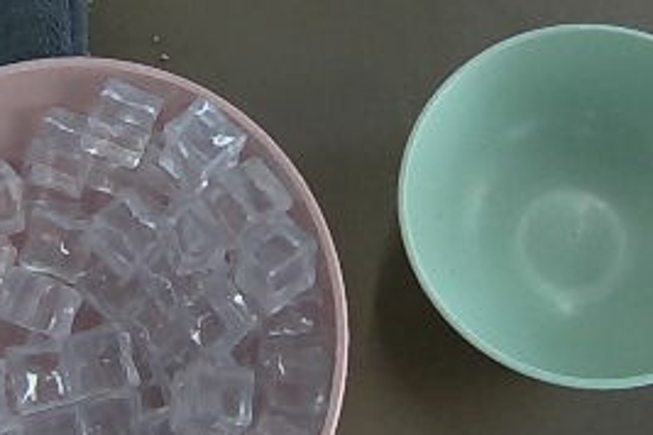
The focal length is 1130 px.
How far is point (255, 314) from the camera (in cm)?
38.1
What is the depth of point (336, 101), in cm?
48.3
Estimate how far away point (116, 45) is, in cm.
50.3
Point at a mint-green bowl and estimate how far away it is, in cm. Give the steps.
Location: (595, 189)
Opposite edges: (594, 25), (594, 387)
Size in the image = 387 - 25 = 362 px
True size ≈ 13.2 cm
Distance from the camera = focal length · true size / size in the image = 1130 · 13.2 / 362 = 41.2 cm
